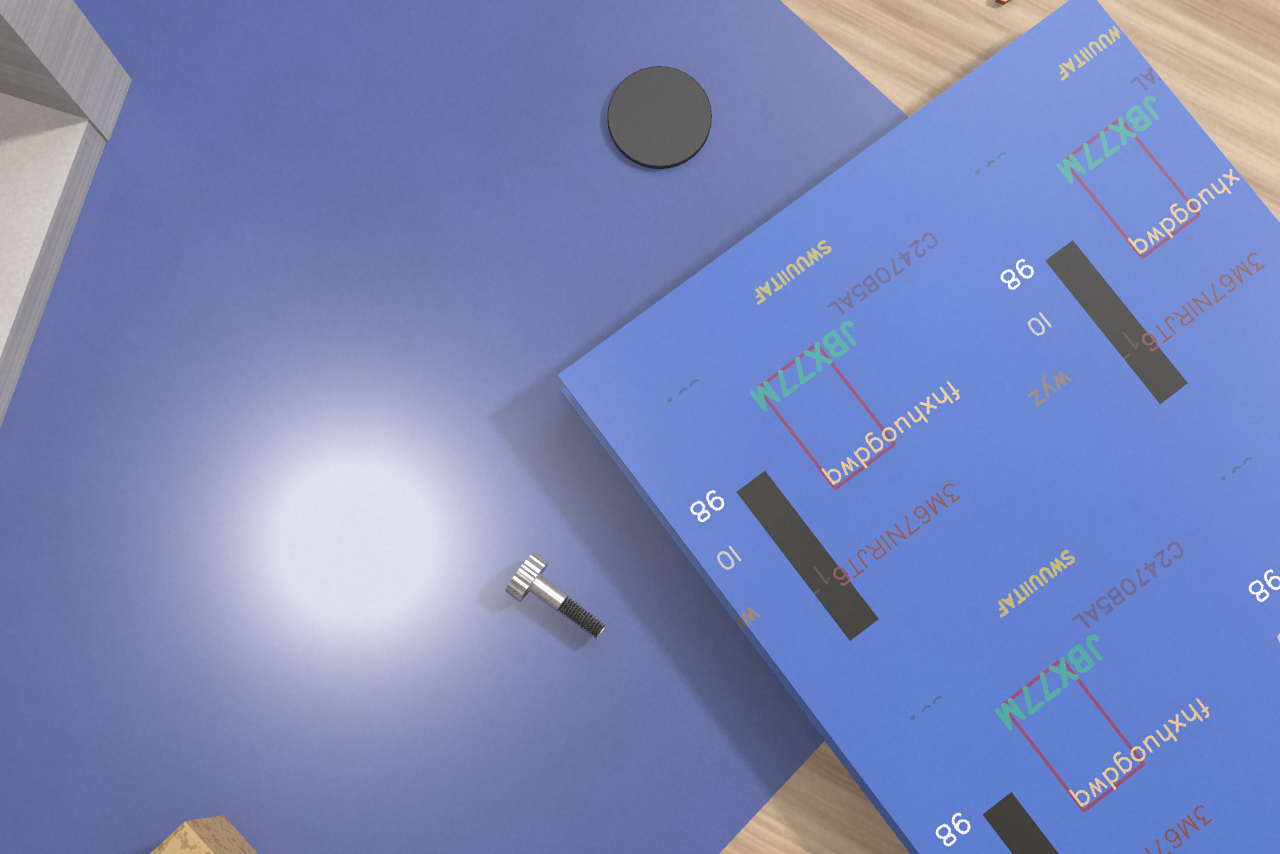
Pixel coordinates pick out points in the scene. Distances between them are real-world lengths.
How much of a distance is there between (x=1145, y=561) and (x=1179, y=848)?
0.174ft

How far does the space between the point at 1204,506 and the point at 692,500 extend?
0.318 ft

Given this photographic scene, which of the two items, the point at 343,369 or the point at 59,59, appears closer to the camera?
the point at 59,59

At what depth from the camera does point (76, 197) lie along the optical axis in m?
0.401

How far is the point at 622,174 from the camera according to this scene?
1.338ft

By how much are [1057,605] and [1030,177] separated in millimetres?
83

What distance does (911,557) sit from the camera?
378mm

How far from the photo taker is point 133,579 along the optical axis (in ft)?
1.293

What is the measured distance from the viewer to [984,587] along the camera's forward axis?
37.7cm

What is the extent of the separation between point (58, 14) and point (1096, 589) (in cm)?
21.8

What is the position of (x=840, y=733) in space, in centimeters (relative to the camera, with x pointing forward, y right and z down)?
(37.3, 3.7, 5.7)

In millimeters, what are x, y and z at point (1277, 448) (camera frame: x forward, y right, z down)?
(382, 121, 4)

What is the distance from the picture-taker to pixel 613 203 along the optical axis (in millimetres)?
407

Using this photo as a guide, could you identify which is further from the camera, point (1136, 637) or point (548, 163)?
point (548, 163)

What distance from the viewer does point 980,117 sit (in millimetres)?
392

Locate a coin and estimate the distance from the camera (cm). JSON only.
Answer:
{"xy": [659, 117], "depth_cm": 40.8}

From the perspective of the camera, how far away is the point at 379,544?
0.396 meters
